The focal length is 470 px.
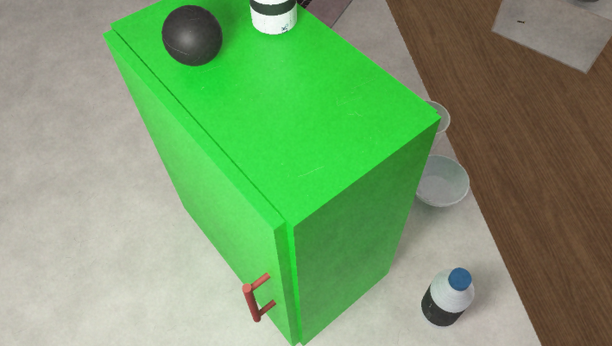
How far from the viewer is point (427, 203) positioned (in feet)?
2.846

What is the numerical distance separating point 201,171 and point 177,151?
0.255 feet

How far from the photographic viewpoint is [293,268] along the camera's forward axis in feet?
1.633

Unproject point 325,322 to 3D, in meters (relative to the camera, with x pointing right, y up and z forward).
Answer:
(0.032, -0.238, 0.753)

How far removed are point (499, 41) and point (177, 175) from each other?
7.144 ft

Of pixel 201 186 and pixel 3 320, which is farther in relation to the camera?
pixel 3 320

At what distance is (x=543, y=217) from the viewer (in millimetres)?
1846

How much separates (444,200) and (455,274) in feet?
0.835

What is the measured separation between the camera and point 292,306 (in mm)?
603

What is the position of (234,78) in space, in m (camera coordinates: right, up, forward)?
(-0.078, 0.102, 0.508)

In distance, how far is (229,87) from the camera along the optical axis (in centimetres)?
50.1

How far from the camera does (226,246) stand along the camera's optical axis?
2.356 ft

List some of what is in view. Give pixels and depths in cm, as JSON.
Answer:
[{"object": "bowl", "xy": [443, 181], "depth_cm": 92.4}, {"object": "ball", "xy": [192, 35], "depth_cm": 47.0}, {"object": "bottle", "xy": [447, 298], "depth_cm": 68.3}]

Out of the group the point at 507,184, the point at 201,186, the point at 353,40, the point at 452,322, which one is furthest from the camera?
the point at 507,184

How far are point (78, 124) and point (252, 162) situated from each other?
73.3 cm

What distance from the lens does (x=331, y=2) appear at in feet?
4.019

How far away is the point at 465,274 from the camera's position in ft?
2.192

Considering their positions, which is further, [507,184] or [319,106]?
[507,184]
